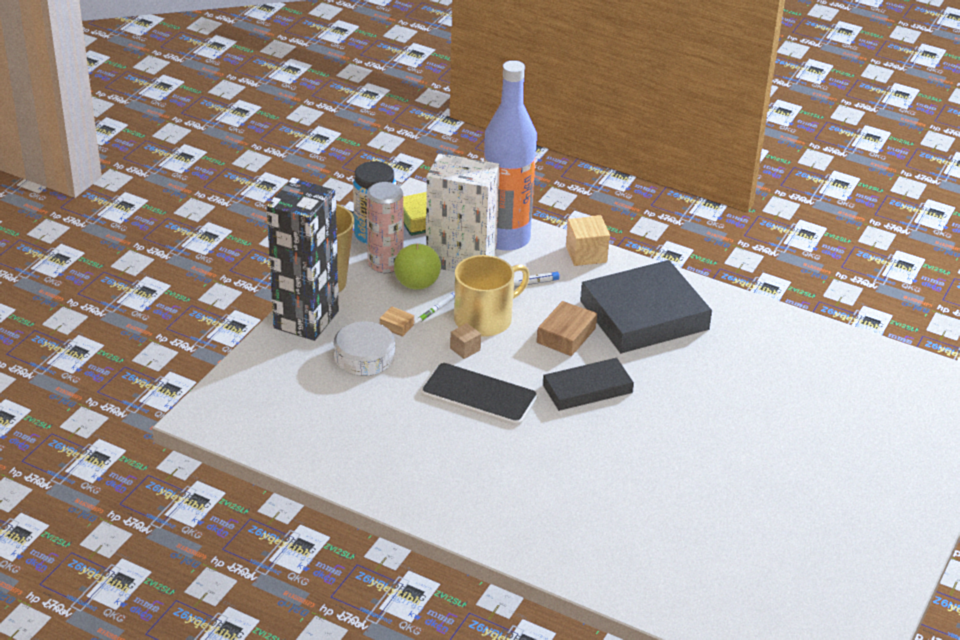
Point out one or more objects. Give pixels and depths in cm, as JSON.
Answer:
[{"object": "box", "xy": [645, 306], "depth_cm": 255.2}]

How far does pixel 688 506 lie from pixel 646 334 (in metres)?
0.320

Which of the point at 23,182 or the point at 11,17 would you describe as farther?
the point at 23,182

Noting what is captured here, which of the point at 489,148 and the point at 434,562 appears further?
the point at 434,562

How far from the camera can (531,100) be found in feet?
14.479

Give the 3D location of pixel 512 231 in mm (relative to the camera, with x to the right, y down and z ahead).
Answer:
(49, -133, 2689)

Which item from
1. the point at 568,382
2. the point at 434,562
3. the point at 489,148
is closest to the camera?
the point at 568,382

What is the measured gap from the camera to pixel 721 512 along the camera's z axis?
228.7 cm

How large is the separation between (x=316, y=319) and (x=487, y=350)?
9.66 inches

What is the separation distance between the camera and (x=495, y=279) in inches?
101.67

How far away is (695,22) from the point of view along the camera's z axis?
4058mm

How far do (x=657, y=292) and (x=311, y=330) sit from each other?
1.645ft

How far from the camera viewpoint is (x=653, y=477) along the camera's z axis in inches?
91.89

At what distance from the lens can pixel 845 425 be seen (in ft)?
7.951

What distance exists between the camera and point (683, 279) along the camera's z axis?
2.604 meters

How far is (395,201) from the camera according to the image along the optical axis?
8.455ft

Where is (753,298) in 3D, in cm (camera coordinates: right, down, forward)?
(40.4, -3.2, 263.5)

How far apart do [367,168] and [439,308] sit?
0.247 meters
